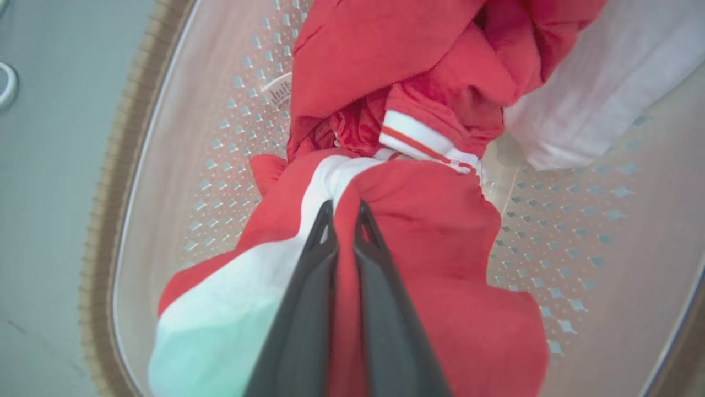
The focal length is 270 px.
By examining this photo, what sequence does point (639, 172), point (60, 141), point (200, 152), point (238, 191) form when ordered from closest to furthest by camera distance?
point (639, 172), point (200, 152), point (238, 191), point (60, 141)

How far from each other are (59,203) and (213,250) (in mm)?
237

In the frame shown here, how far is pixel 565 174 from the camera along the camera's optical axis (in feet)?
0.491

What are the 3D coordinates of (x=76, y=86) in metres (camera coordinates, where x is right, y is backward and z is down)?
(-0.299, -0.274, -0.112)

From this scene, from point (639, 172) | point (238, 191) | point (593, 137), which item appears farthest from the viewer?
point (238, 191)

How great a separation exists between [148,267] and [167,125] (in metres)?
0.081

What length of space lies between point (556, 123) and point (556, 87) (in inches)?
0.74

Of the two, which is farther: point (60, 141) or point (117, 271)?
point (60, 141)

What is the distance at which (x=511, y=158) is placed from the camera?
192mm

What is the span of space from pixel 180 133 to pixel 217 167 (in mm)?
42

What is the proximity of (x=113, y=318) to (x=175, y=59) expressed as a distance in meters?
0.133

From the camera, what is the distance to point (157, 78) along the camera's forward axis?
4.95 inches

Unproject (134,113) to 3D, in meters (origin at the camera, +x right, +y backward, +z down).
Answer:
(-0.101, -0.121, -0.035)

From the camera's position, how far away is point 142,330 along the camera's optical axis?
136mm

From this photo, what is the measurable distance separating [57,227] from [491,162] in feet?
1.472

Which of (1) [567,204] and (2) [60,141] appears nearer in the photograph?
(1) [567,204]

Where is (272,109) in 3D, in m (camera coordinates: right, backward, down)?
(-0.064, -0.215, -0.065)

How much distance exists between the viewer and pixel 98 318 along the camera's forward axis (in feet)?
0.394

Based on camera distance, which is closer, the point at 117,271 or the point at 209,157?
the point at 117,271

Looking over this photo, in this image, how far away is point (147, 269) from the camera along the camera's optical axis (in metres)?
0.148

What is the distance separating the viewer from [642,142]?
0.363 ft

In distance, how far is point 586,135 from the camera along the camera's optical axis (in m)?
0.133

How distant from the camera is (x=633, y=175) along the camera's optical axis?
0.366 feet
